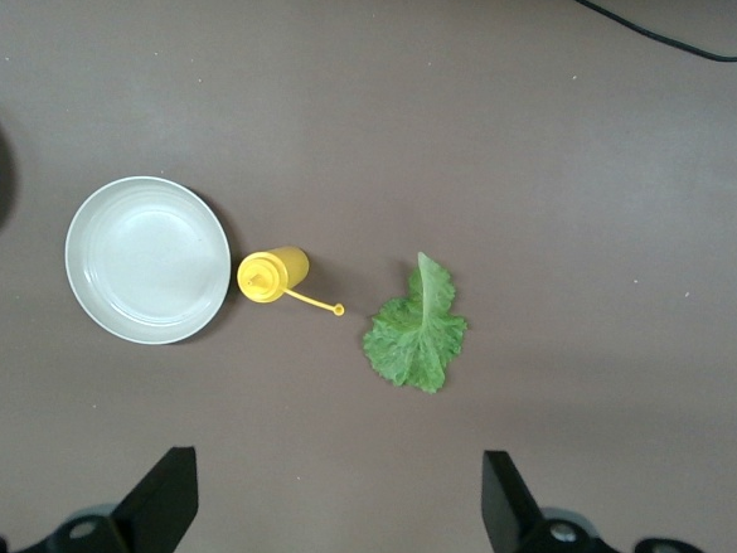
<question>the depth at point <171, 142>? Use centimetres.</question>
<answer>about 58.0 cm</answer>
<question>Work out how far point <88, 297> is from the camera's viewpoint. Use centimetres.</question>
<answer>about 58.8 cm</answer>
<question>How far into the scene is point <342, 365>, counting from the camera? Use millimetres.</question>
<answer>about 606 mm</answer>
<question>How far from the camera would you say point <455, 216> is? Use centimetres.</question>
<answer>about 57.9 cm</answer>
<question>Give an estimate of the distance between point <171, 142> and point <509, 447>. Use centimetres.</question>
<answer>about 55.8 cm</answer>
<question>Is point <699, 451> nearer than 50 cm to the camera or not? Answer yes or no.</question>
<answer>no</answer>
